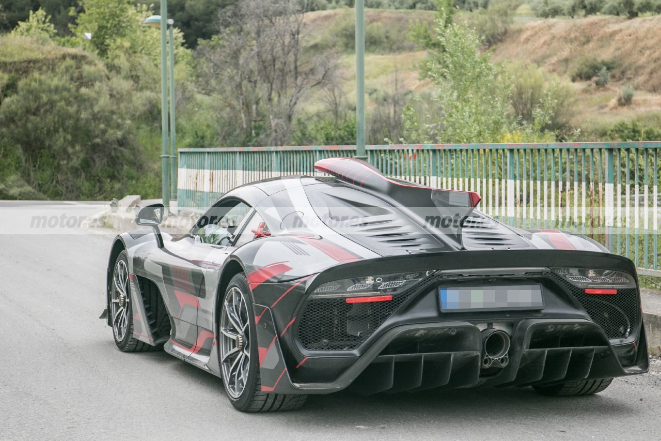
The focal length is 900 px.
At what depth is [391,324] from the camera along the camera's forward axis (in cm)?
451

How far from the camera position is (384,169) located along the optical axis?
41.3 feet

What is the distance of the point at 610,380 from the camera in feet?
18.0

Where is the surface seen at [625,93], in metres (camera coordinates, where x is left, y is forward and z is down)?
(-20.81, 63.69, -8.94)

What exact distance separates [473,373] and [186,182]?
14669 millimetres

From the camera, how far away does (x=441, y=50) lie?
68438 millimetres

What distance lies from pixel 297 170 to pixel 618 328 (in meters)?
9.79

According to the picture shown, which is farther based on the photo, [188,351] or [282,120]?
[282,120]

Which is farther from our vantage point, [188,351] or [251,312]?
[188,351]

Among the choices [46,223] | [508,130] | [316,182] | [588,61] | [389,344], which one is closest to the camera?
[389,344]

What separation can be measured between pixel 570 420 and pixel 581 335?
0.49 m

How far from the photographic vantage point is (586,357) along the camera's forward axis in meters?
4.92

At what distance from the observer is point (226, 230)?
19.7ft

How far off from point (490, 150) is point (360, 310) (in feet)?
20.5

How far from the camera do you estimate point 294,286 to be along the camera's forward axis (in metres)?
4.61

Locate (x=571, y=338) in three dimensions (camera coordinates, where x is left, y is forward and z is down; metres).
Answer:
(-1.31, 4.91, 0.64)

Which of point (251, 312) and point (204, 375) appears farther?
point (204, 375)

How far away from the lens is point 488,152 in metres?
10.5

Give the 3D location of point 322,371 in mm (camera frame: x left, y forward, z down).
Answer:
(40, 4551, 761)

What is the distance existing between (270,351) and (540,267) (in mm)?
1494

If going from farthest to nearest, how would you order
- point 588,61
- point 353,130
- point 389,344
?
point 588,61, point 353,130, point 389,344

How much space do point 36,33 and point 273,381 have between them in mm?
54892

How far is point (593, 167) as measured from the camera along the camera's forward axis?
8883 mm
